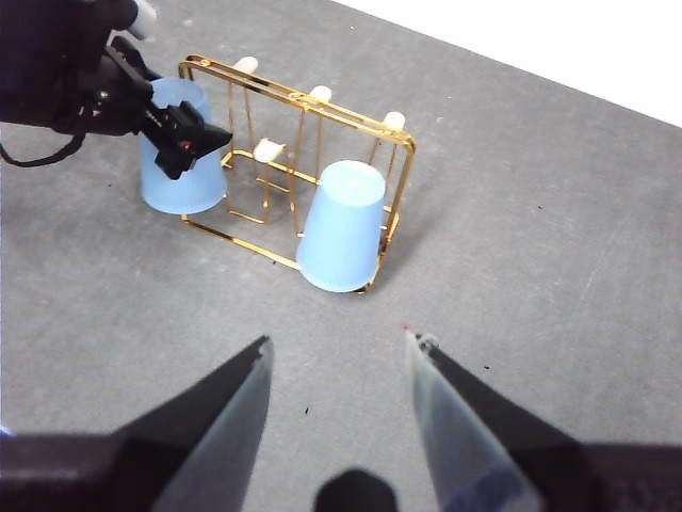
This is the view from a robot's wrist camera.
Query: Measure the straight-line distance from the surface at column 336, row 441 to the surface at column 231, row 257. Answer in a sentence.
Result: A string stretched from the surface at column 336, row 441 to the surface at column 231, row 257 would measure 0.219 meters.
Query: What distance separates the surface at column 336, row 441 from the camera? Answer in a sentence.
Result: The surface at column 336, row 441 has a depth from the camera of 0.429 meters.
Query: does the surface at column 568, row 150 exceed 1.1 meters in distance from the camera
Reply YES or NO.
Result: NO.
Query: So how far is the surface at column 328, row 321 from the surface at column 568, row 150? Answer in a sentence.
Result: The distance of the surface at column 328, row 321 from the surface at column 568, row 150 is about 0.435 meters.
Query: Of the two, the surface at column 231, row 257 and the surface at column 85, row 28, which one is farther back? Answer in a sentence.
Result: Seen from the camera, of the surface at column 231, row 257 and the surface at column 85, row 28 the further one is the surface at column 231, row 257.
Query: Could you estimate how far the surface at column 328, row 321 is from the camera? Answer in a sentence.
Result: The surface at column 328, row 321 sits 0.492 meters from the camera.
